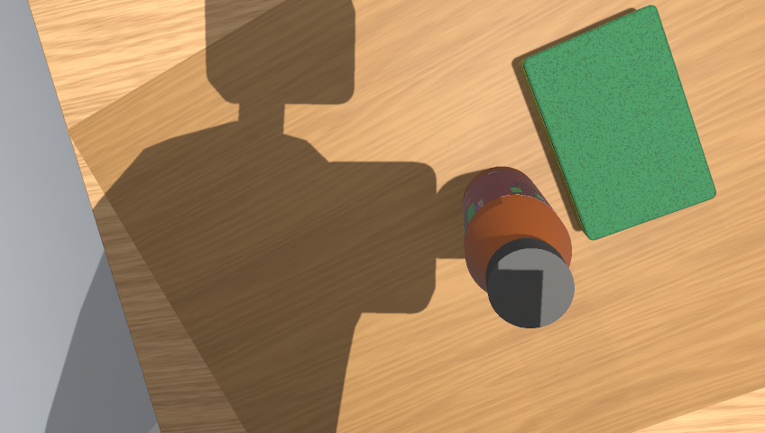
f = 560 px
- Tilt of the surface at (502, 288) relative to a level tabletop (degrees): 0 degrees
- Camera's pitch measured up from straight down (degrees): 15 degrees
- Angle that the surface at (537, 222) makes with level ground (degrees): 72 degrees
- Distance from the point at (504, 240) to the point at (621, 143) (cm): 11.8 cm
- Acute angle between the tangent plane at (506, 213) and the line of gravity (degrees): 18 degrees
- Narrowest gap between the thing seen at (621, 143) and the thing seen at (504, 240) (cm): 1.4 cm
